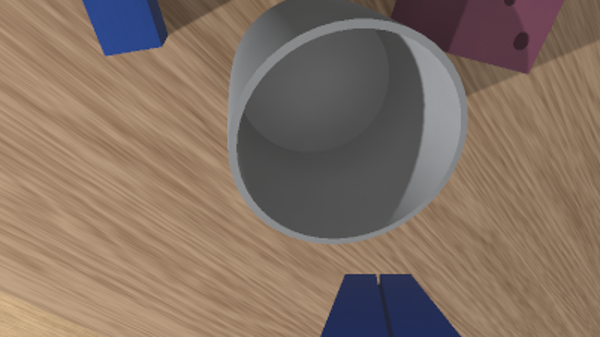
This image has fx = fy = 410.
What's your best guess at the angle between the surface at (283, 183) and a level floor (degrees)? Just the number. 89
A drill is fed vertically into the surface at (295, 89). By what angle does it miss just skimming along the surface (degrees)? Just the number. 90
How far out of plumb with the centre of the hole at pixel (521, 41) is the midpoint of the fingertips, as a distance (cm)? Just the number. 9.9
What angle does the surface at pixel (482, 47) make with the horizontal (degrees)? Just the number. 0
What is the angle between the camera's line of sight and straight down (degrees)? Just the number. 31
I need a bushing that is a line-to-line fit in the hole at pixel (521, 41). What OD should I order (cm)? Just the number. 0.8
